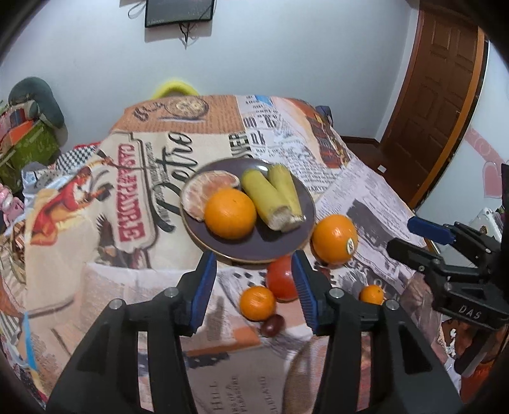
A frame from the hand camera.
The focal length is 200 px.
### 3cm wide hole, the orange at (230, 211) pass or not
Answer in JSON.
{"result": false}

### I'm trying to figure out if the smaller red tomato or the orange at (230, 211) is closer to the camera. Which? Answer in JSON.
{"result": "smaller red tomato"}

